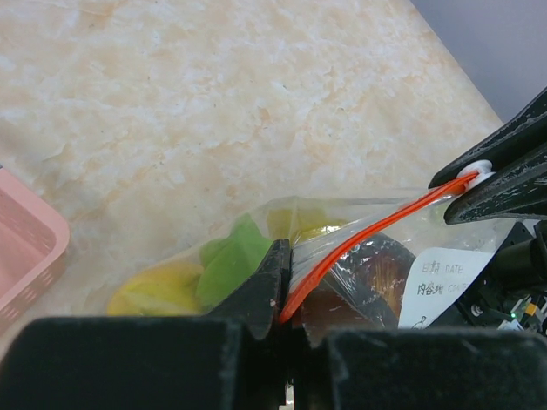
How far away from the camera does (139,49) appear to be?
41.4cm

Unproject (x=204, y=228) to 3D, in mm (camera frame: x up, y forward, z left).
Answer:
(-22, 363, 66)

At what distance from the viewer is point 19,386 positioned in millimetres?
31

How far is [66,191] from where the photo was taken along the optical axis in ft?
1.081

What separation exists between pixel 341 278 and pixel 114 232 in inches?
9.70

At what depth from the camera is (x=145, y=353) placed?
0.107 ft

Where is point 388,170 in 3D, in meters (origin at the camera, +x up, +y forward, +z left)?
(0.045, 0.486, -0.150)

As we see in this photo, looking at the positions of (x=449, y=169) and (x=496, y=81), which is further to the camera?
(x=496, y=81)

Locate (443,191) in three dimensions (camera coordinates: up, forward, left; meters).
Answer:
(0.006, 0.152, -0.070)

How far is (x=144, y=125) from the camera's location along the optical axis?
1.247 feet

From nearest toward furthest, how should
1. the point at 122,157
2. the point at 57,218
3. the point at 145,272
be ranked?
the point at 57,218 < the point at 145,272 < the point at 122,157

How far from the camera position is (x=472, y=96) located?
633 millimetres

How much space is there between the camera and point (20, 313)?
273mm

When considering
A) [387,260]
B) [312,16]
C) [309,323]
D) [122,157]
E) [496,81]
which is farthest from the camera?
[496,81]

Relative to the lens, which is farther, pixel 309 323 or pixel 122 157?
pixel 122 157

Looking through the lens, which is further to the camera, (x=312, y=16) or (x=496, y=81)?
(x=496, y=81)

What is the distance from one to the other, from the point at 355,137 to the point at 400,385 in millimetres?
478

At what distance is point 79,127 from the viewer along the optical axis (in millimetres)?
355

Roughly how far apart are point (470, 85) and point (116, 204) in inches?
24.02

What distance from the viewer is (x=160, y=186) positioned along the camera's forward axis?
0.363 meters

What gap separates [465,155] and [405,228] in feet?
0.134

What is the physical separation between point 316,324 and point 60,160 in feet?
1.100

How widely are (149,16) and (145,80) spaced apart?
94 mm
